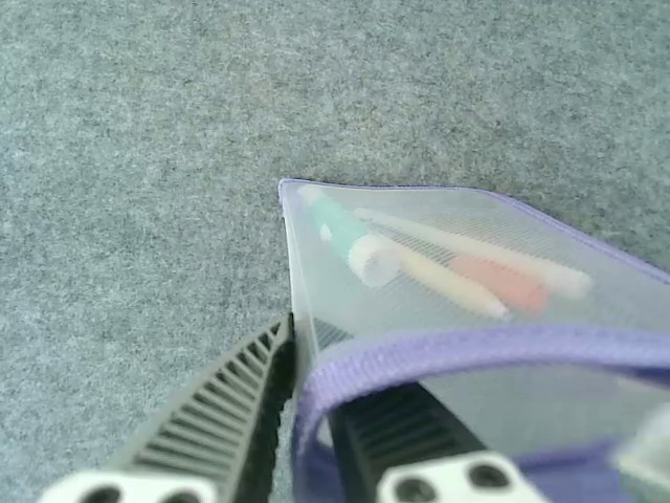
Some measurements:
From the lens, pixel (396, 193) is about twenty-nine centimetres away.
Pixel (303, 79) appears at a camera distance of thirty centimetres.
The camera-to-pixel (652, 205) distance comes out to thirty centimetres.
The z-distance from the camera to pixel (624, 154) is thirty centimetres.
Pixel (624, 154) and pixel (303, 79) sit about twenty-one centimetres from each other.
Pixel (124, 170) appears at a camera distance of twenty-nine centimetres.
